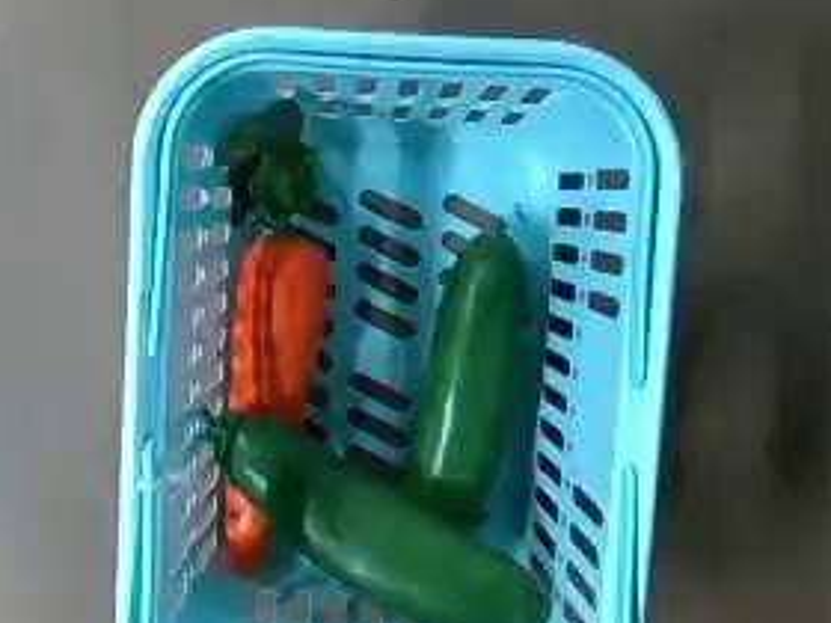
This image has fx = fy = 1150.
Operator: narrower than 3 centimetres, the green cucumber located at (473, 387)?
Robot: No.
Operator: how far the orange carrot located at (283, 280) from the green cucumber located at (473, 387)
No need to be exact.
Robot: 10 centimetres.
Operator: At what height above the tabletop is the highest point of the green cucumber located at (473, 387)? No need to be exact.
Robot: 5 centimetres.
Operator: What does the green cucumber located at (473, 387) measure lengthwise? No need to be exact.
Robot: 13 centimetres.
